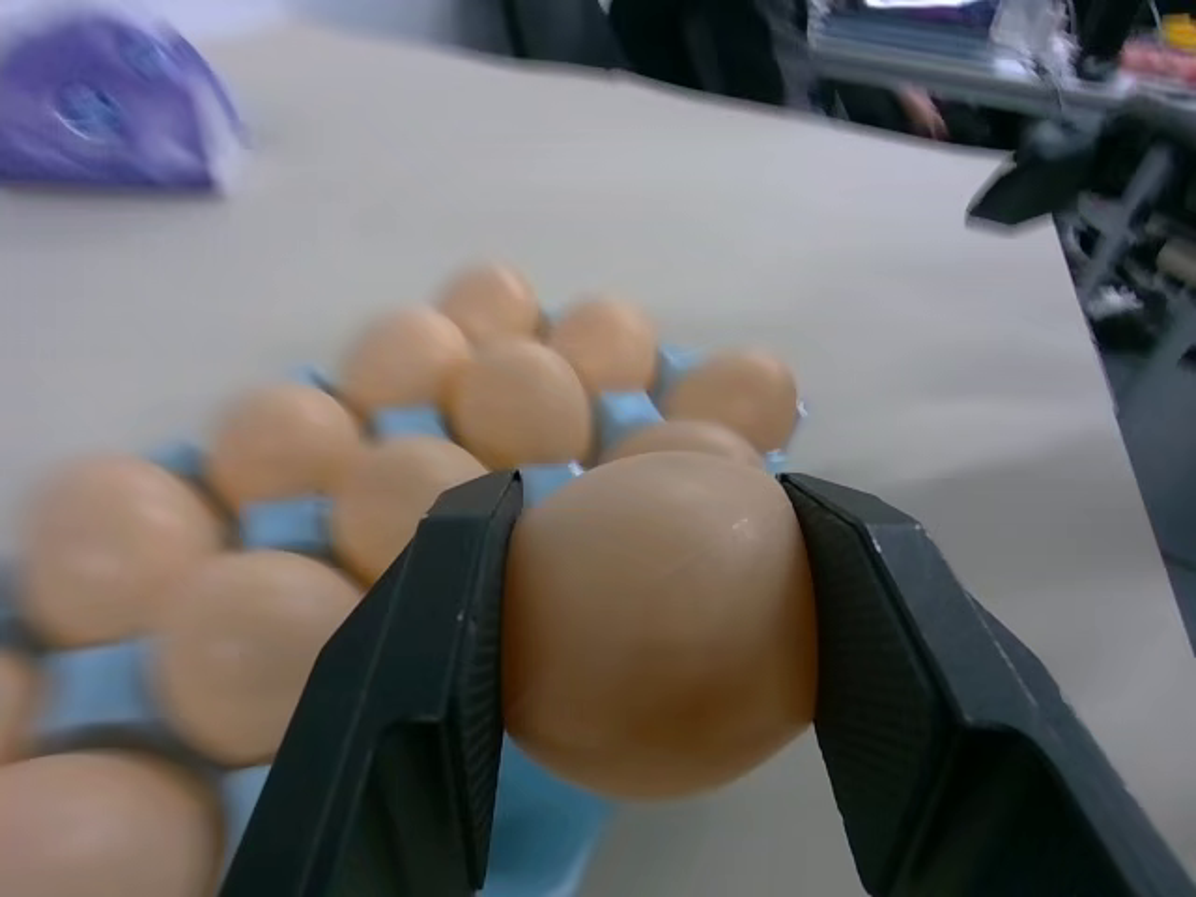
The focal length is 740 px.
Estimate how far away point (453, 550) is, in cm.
7.6
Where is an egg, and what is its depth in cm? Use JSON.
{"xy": [658, 623], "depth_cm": 7.9}
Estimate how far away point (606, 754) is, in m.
0.079
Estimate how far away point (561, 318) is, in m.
0.253
